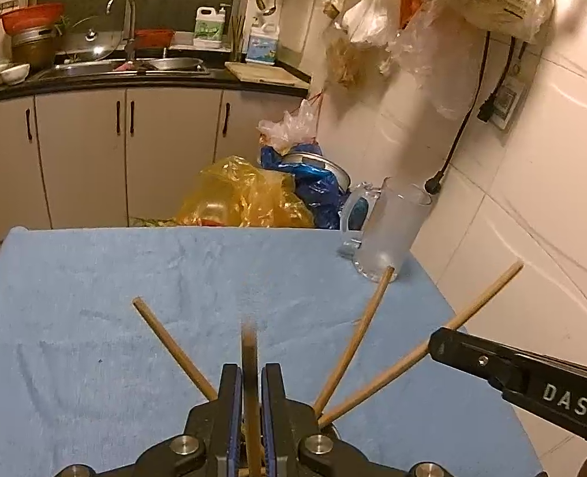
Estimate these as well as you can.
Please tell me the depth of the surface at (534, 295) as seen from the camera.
51.2 centimeters
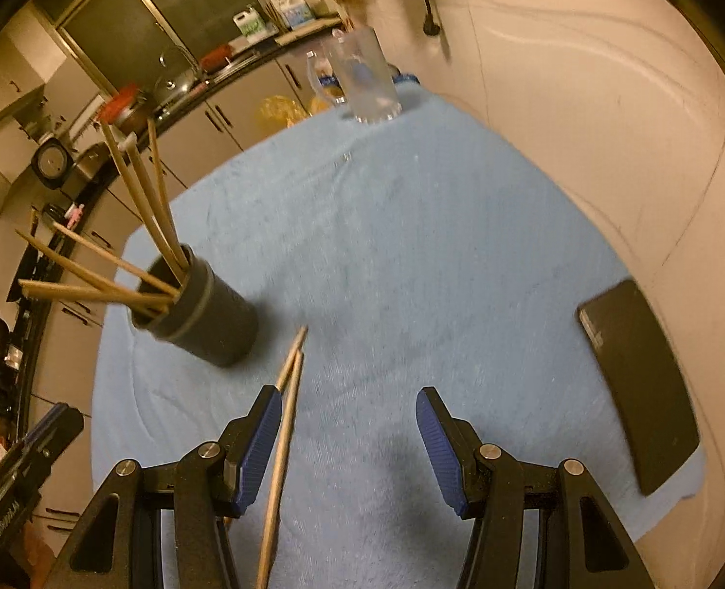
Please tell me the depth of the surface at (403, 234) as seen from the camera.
27.8 centimeters
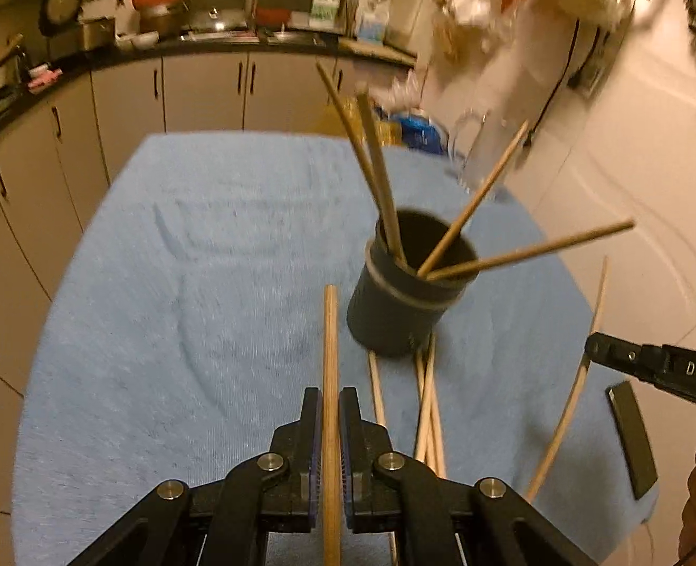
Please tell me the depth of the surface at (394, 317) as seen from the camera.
23.5 centimeters
